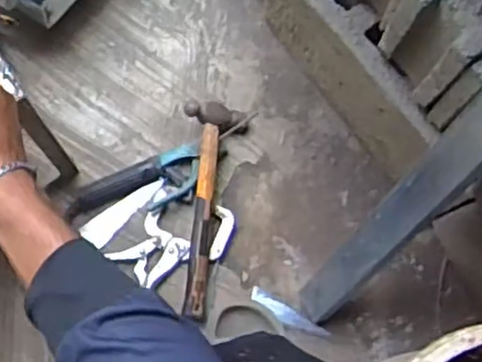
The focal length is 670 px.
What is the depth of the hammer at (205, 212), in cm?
96.1
